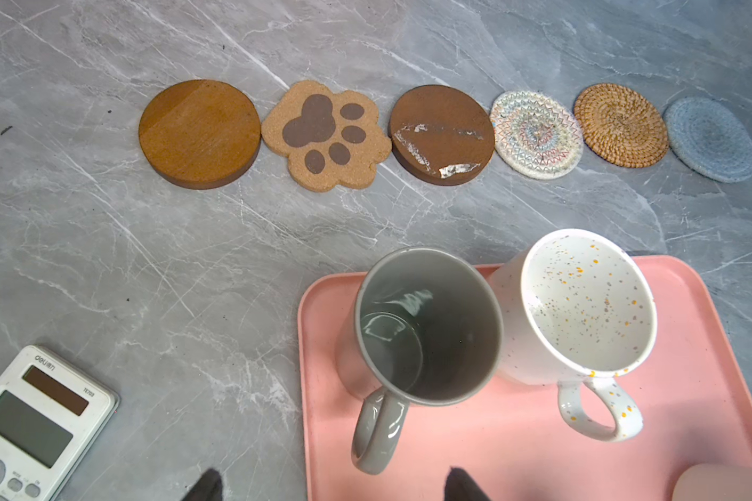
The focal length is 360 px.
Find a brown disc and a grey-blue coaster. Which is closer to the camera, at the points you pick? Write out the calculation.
Brown disc: pixel (200, 120), depth ≈ 33.7 cm
Grey-blue coaster: pixel (708, 136), depth ≈ 40.4 cm
Depths: 33.7 < 40.4
Answer: brown disc
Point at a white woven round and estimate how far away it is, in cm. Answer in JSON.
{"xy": [538, 134], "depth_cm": 38.0}
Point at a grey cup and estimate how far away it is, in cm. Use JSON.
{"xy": [424, 326], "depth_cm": 27.8}
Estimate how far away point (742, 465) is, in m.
0.298
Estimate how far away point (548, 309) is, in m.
0.309
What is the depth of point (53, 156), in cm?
32.3
